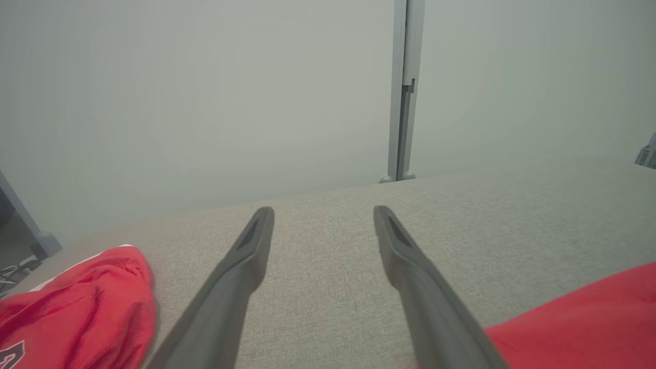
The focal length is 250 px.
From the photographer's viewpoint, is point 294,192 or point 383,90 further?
point 294,192

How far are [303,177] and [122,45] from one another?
48.9 cm

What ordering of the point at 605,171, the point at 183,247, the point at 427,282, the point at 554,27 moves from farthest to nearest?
the point at 554,27, the point at 605,171, the point at 183,247, the point at 427,282

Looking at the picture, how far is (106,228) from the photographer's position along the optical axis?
2.173 feet

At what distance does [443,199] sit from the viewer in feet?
1.174

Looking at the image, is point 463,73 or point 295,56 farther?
point 463,73

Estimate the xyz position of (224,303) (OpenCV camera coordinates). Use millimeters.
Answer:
(-26, 31, 64)

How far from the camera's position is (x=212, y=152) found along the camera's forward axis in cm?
63.1

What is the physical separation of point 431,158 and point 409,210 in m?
0.482

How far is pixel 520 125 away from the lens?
0.751m

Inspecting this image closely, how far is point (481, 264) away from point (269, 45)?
56.2 centimetres

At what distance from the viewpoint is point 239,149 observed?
25.25 inches

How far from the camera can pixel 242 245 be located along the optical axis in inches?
3.23

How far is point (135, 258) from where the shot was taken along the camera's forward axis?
0.868 feet

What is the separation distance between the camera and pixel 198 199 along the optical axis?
0.676 metres

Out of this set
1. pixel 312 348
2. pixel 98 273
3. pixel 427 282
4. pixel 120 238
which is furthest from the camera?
pixel 120 238

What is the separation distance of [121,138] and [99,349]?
56.8 centimetres

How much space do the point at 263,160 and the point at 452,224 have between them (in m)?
0.492

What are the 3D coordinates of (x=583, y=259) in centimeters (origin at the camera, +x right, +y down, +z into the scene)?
(24.7, 7.7, 23.3)

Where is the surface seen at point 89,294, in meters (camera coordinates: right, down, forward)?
(-0.191, 0.093, 0.196)

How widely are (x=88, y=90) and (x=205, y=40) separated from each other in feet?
0.902

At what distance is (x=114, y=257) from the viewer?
26.4 cm

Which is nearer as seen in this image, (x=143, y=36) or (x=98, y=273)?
(x=98, y=273)
